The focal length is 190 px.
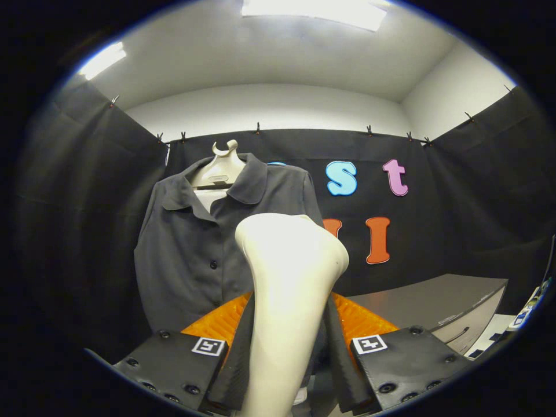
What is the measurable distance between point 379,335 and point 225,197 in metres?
0.394

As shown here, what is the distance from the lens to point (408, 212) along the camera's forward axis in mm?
1087

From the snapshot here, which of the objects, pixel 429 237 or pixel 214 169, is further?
pixel 429 237

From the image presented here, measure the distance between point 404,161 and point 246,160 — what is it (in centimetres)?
127.7

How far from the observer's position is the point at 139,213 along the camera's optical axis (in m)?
0.933

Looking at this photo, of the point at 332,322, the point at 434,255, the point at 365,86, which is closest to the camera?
the point at 332,322

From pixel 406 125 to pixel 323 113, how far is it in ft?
4.218

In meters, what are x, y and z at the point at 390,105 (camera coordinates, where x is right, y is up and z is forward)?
(1.710, 1.900, 2.155)

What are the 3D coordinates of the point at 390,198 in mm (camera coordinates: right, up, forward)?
(752, 86, 1114)

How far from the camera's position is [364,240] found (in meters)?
1.073

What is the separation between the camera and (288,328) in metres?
0.090

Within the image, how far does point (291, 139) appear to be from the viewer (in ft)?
4.128

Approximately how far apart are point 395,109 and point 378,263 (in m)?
2.712

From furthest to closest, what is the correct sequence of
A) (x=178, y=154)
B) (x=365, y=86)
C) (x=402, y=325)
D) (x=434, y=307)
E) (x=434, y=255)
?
(x=365, y=86)
(x=178, y=154)
(x=434, y=255)
(x=434, y=307)
(x=402, y=325)

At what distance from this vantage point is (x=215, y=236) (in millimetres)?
387

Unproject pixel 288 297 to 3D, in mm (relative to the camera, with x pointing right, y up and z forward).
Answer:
(6, -64, 107)

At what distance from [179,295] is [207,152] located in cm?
122.8

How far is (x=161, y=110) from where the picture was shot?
6.901ft

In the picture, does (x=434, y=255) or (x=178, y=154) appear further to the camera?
(x=178, y=154)

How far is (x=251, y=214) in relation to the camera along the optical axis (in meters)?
0.402

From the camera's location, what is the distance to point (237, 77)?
2.053 meters

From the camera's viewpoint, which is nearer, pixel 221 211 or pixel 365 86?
pixel 221 211

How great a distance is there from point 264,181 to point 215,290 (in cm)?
29.4
